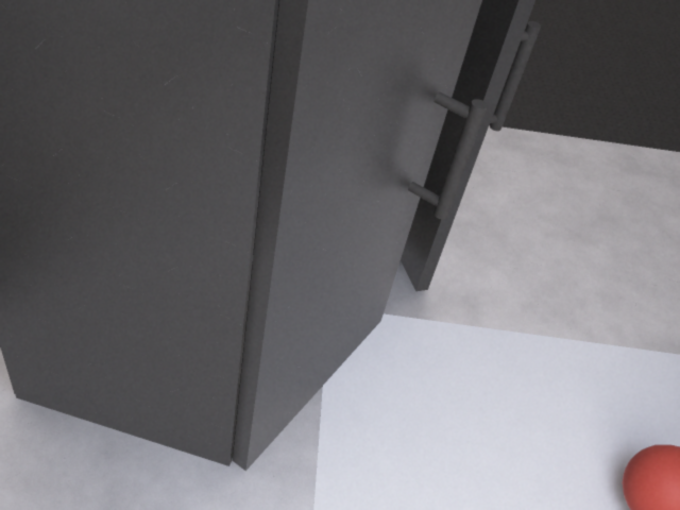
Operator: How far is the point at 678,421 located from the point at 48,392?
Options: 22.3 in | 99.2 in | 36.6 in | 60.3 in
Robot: 22.3 in
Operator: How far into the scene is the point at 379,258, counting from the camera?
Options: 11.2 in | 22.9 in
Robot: 22.9 in
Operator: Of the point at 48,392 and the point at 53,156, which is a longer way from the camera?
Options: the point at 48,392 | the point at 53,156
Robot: the point at 48,392
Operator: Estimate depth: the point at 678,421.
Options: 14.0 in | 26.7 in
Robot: 26.7 in
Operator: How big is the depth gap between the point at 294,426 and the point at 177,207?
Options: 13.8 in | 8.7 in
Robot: 8.7 in
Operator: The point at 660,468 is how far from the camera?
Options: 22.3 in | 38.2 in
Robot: 22.3 in
